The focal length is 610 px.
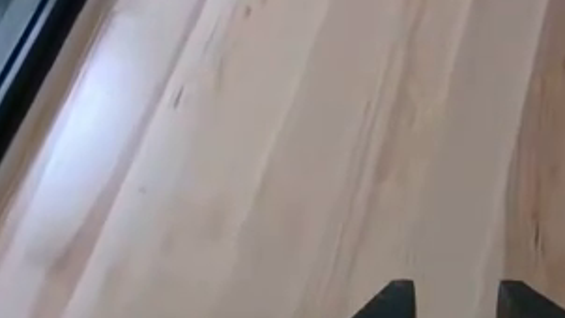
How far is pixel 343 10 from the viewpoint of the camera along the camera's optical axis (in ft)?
1.268

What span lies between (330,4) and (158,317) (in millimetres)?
213

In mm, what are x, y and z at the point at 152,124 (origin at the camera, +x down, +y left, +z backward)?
(-21, 77, -401)

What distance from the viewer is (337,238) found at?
1.048 feet

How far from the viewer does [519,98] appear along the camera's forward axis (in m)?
0.316

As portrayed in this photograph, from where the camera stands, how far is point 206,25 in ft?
1.385

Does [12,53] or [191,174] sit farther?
[12,53]

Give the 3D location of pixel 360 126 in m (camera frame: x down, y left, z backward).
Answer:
(-0.019, -0.045, -0.345)

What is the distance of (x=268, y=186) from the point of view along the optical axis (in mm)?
350

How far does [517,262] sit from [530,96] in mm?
95

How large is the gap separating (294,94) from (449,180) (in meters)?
0.112

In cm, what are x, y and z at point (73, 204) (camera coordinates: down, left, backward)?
(2.8, 12.2, -39.5)

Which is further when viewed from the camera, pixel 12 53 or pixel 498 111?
pixel 12 53

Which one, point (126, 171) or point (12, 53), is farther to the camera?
point (12, 53)

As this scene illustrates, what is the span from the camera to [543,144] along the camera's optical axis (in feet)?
0.978

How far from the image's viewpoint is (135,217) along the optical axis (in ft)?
1.227

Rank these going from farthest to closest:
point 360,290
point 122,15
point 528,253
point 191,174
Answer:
point 122,15 > point 191,174 > point 360,290 > point 528,253

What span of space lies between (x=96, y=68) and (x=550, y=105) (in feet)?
0.971

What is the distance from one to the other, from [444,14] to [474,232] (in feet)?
0.461

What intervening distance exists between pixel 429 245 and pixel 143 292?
160 millimetres

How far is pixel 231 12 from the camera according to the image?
420 mm

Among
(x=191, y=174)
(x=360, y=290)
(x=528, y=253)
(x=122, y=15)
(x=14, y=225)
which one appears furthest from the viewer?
(x=122, y=15)

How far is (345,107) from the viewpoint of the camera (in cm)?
35.4
